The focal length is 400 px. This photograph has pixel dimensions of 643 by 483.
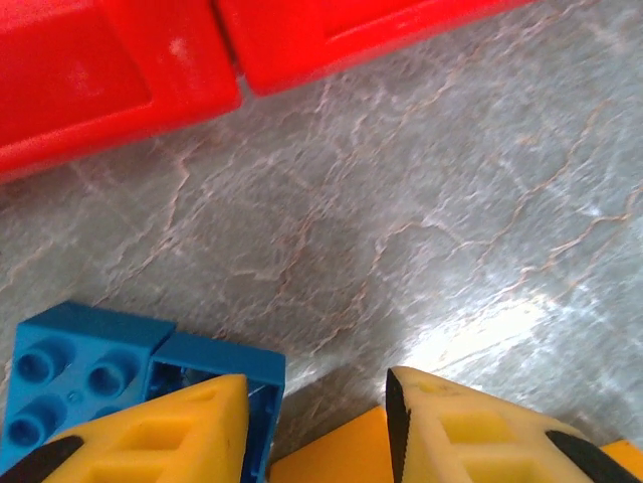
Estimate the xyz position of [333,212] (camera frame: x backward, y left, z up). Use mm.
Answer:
(-111, -5, 8)

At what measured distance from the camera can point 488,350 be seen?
0.389 feet

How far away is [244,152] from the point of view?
108 mm

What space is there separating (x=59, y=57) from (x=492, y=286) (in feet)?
0.38

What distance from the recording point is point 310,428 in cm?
11.9

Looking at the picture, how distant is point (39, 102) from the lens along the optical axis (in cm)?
6.7

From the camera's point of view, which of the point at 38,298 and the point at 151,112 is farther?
the point at 38,298

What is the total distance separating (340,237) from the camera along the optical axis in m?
0.11

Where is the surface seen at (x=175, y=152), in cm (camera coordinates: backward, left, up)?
(-10.7, 3.8, 2.4)

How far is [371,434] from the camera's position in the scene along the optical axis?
11.1cm

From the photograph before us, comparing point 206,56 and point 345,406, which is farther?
point 345,406

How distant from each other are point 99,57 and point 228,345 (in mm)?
76

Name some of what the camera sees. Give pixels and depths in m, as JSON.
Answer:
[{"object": "orange-yellow brick", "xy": [333, 454], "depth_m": 0.112}, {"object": "blue brick", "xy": [71, 386], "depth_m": 0.094}]

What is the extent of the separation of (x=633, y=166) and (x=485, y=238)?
4.8cm

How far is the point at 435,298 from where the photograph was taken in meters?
0.12

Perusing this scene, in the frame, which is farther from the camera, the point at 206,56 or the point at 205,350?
the point at 205,350

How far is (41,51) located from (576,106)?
12.6 cm

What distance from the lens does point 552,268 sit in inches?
4.57
